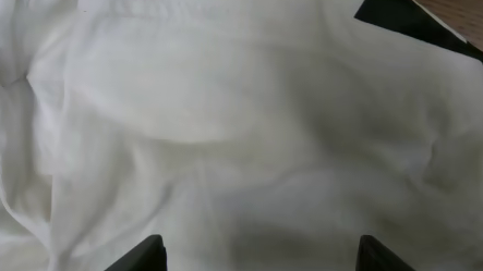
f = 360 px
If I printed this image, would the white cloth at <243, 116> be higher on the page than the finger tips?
yes
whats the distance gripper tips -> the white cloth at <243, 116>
2.6 in
